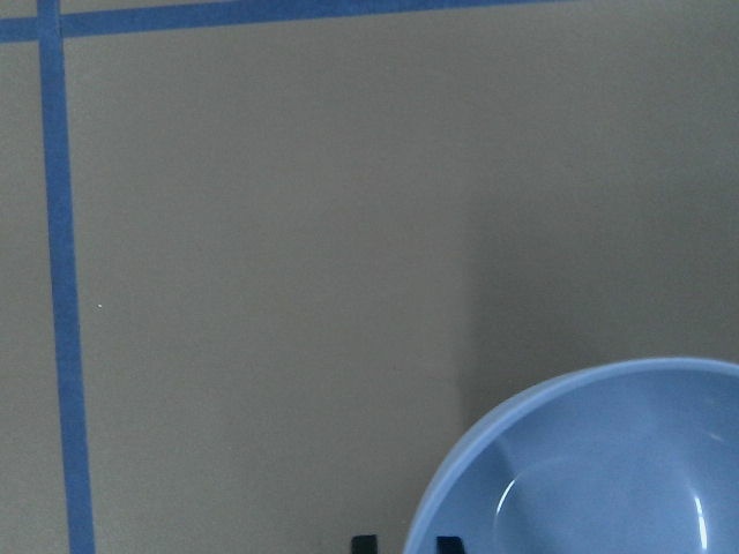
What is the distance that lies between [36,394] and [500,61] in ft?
0.744

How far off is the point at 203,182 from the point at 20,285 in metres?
0.083

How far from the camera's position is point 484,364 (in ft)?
0.697

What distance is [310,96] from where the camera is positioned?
0.215 meters

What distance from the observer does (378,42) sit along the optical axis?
0.215 metres

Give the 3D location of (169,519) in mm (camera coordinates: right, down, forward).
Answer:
(-79, 94, 211)

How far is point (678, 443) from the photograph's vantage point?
0.205 m

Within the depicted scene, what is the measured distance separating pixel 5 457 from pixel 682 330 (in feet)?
0.894

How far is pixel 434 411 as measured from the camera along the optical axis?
0.695 feet

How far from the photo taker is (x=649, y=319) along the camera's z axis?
0.698ft

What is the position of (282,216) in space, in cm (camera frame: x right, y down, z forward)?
(-3.5, -2.5, 21.4)

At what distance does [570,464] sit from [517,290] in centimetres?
7.0

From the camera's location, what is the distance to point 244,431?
21.2cm

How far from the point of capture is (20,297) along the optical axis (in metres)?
0.212

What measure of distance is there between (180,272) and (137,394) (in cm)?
5.1

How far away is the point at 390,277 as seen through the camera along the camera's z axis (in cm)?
21.3

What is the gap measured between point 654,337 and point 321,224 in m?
0.139

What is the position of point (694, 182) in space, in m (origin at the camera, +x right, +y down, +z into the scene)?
(0.130, -0.039, 0.214)
